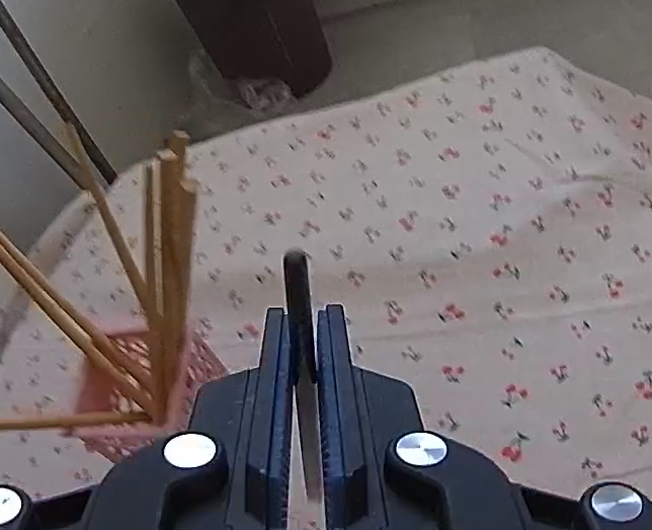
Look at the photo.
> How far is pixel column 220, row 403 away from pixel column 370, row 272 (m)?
Close to 0.36 m.
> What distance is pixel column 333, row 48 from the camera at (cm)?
Looks like 120 cm.
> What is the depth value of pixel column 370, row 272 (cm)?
About 45 cm.
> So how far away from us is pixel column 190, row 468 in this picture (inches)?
Roughly 3 in from the viewpoint.
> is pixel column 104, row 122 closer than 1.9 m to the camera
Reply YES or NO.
YES
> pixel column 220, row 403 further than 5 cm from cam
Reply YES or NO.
YES
